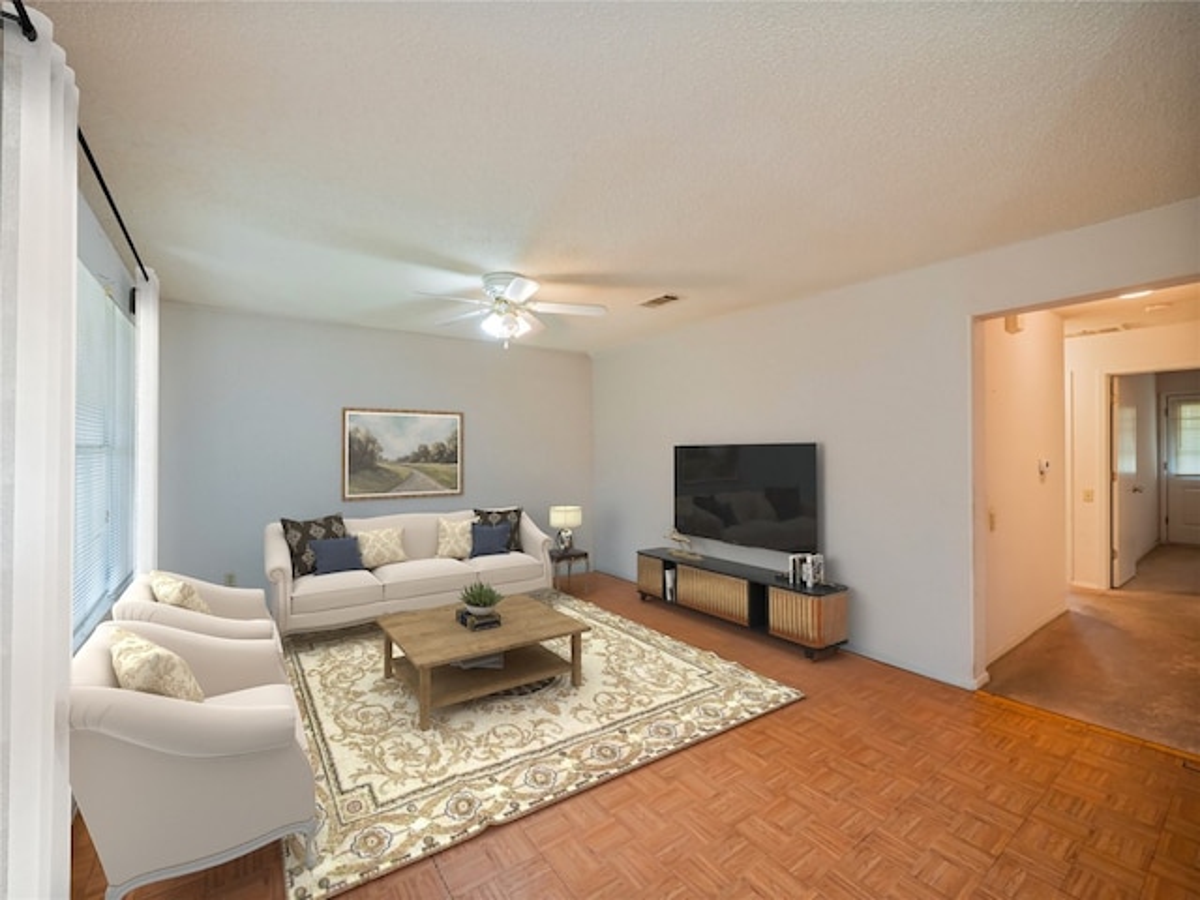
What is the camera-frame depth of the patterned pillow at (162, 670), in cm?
192.1
